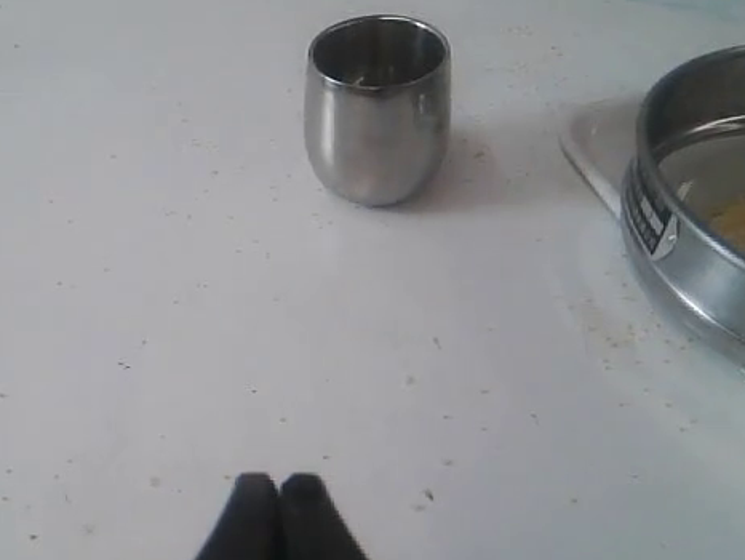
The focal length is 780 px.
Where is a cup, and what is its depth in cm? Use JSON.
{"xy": [378, 108], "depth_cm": 38.2}
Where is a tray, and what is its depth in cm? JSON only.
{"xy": [592, 140], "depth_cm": 43.4}
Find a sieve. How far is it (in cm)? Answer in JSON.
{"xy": [702, 237], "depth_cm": 30.6}
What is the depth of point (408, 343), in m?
0.36
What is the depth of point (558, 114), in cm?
46.9
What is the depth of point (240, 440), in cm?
33.5
